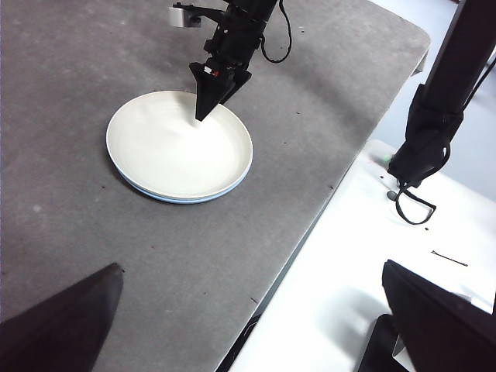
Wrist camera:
Along the approach axis, how far is the white plate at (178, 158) ahead of the jaws? Give it in cm. Answer in a sentence.
=> Along the gripper's pointing direction, the white plate lies ahead of the fingertips by 39.1 centimeters.
Does the white plate lie on the left-hand or right-hand side of the gripper? Answer in a sentence.
=> In this image, the white plate sits on the gripper's left.
